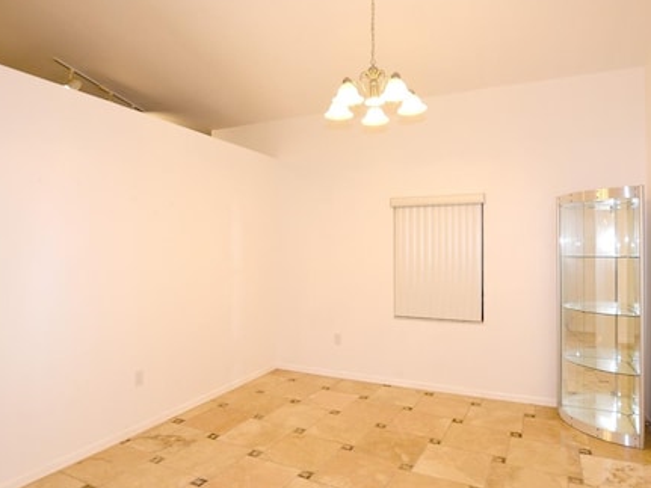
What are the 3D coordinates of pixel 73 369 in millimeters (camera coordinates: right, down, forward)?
(-1762, 876, 3074)

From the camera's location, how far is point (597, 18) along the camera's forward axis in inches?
125

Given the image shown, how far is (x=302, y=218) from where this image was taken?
5.26 m

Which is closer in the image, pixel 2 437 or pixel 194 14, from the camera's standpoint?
pixel 2 437

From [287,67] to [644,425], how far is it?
412 centimetres

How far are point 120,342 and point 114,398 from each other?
42 cm

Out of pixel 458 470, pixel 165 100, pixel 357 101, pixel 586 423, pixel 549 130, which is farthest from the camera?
pixel 165 100

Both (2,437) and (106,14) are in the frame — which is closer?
(2,437)

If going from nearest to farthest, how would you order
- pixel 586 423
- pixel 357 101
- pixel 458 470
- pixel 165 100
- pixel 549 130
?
pixel 357 101, pixel 458 470, pixel 586 423, pixel 549 130, pixel 165 100

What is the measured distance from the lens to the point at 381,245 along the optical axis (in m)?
4.82

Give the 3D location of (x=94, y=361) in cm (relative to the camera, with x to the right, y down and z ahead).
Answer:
(-170, 87, 323)

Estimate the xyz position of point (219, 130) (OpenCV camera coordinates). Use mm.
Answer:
(-1409, -1515, 5835)

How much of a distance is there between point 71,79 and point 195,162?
150cm

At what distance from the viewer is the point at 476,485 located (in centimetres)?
272

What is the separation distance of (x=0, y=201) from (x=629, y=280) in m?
4.49

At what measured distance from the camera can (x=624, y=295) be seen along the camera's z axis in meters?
3.53

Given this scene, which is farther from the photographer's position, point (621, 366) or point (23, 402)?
point (621, 366)

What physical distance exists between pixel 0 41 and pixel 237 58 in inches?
80.0

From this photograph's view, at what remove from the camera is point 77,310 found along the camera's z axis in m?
3.12

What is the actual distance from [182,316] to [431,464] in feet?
8.01

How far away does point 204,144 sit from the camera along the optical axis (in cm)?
428

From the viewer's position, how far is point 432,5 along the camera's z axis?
3.17 meters

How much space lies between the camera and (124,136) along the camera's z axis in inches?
136
